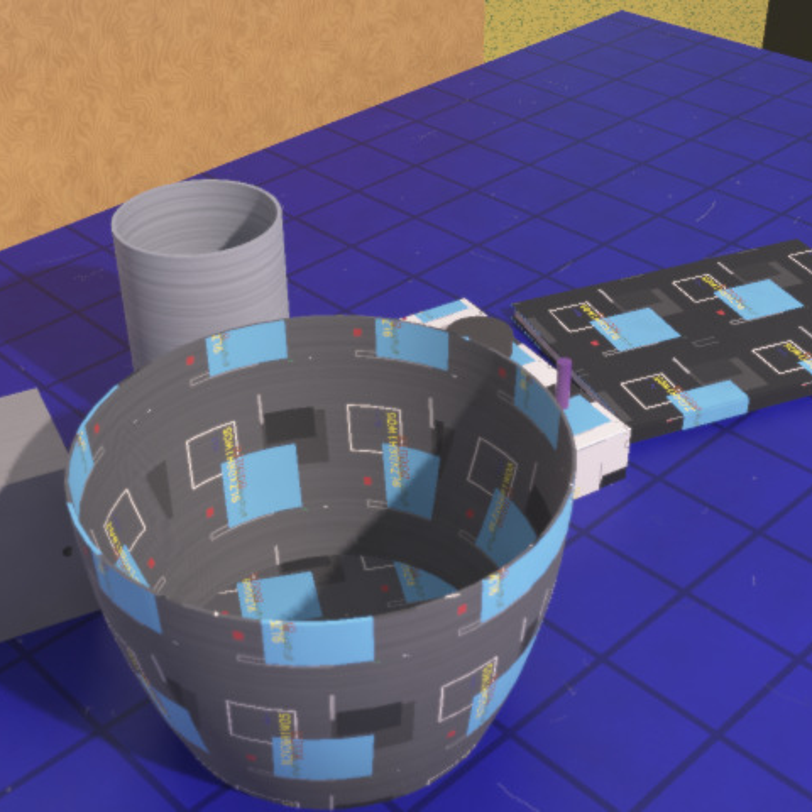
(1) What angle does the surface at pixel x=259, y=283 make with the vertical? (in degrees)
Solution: around 0 degrees
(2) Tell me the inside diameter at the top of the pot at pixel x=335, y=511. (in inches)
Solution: around 6.8 inches
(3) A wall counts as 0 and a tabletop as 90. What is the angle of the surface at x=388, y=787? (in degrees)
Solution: around 20 degrees
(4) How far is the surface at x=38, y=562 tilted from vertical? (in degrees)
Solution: around 0 degrees
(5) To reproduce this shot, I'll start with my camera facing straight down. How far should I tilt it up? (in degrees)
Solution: around 55 degrees
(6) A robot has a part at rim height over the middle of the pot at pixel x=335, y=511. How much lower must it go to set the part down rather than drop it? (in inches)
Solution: around 4.2 inches
